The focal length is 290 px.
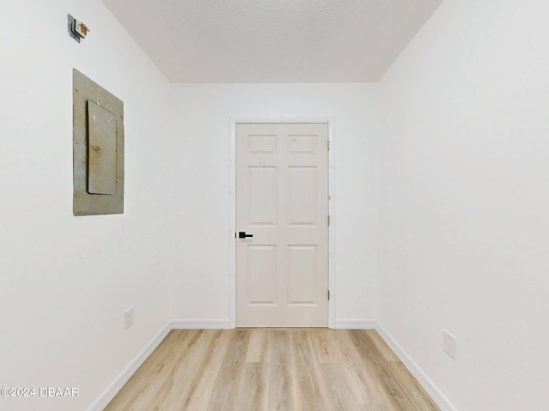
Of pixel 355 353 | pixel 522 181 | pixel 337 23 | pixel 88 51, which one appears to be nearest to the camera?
pixel 522 181

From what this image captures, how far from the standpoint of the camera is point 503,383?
1317 mm

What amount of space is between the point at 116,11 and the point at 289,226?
7.06 feet

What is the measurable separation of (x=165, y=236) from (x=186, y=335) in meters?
0.96

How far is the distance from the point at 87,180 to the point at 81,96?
1.47 ft

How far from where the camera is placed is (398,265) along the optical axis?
2456 mm

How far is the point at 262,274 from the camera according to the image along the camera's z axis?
298 cm

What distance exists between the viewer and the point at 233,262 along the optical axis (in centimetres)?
296

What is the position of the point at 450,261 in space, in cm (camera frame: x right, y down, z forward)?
(102, 32, 171)

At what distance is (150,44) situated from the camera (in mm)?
2250

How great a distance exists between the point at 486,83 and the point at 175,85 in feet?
8.56

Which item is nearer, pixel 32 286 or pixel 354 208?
pixel 32 286

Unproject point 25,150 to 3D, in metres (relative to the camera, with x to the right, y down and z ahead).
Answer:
(-1.04, -0.23, 1.24)

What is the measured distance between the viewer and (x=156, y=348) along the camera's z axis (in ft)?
8.37

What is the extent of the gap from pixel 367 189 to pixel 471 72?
5.02 ft

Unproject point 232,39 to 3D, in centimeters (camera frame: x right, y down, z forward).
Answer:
(-31, -123, 218)

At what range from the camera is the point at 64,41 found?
147 cm

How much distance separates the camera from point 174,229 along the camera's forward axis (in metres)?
2.96

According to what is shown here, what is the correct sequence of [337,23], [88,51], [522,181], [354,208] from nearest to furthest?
1. [522,181]
2. [88,51]
3. [337,23]
4. [354,208]

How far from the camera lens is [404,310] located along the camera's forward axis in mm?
2322

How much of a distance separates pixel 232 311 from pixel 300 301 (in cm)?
69

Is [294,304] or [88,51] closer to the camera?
[88,51]

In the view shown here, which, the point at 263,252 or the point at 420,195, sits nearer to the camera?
the point at 420,195
